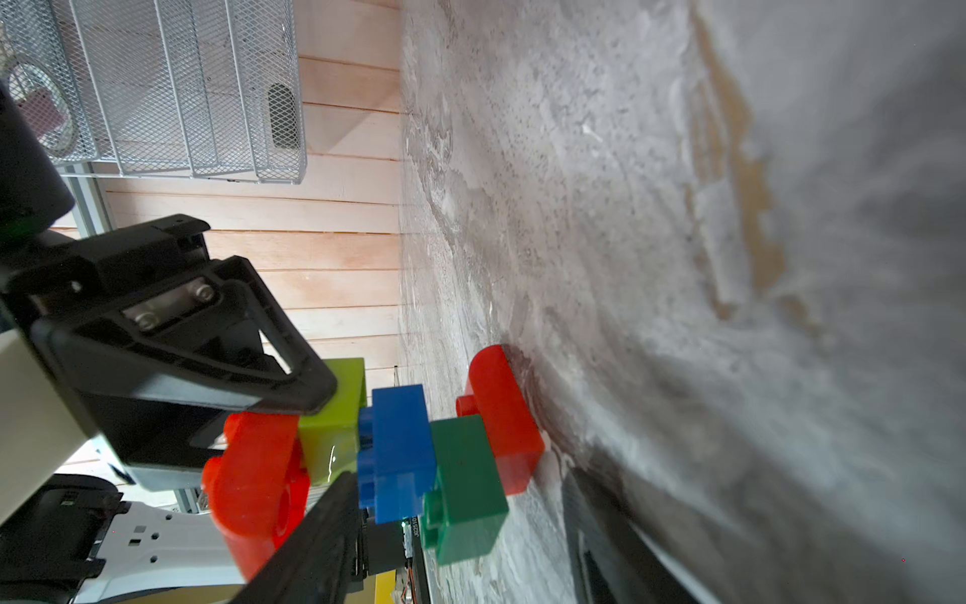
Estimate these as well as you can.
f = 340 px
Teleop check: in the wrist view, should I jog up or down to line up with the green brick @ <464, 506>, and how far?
Move 6 mm down.
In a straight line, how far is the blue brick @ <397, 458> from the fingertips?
About 23 mm.
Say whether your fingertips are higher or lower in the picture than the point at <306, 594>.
In the picture, the fingertips appear higher than the point at <306, 594>.
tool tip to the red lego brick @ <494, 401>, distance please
I estimate 38 mm.
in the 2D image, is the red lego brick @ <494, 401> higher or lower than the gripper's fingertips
In the 2D image, the red lego brick @ <494, 401> appears higher than the gripper's fingertips.
